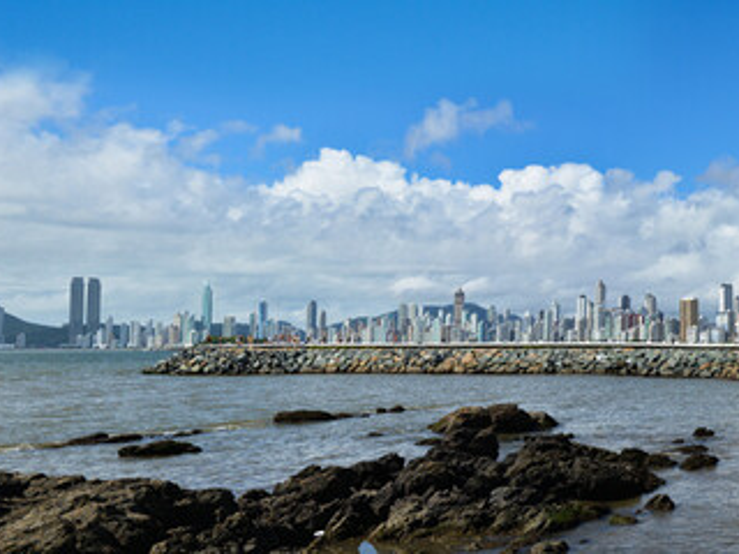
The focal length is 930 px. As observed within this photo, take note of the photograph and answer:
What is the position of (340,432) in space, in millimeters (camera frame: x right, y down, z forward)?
(-1001, 5945, 35764)

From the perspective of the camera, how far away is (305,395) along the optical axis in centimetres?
6220

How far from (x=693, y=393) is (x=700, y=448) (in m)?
32.1

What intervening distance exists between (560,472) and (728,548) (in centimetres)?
521

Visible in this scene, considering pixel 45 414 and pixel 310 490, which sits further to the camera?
pixel 45 414

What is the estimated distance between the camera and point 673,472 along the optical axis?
2268 centimetres

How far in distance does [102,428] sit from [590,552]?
29.9 metres

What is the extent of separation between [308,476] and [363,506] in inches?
124

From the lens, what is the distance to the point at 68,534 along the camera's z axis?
14991 millimetres

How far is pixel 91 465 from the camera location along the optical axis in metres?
28.3

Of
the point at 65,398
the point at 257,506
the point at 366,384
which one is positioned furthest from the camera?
the point at 366,384

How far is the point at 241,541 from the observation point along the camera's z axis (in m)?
15.2

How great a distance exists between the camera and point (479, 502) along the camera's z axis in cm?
1750

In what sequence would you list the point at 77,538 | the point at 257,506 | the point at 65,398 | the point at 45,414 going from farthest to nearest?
the point at 65,398, the point at 45,414, the point at 257,506, the point at 77,538

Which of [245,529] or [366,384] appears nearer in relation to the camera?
[245,529]

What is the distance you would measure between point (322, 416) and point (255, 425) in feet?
11.1

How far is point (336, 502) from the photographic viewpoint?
58.7 feet

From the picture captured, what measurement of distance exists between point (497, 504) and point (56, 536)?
24.7 feet

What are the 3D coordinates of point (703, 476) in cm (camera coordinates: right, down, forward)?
(815, 488, 2185)

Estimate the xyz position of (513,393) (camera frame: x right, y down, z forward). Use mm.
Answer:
(9921, 7960, 62536)

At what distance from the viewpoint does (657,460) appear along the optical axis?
23.7 metres

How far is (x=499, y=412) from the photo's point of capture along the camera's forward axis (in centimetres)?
3375

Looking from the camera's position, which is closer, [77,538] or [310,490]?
[77,538]
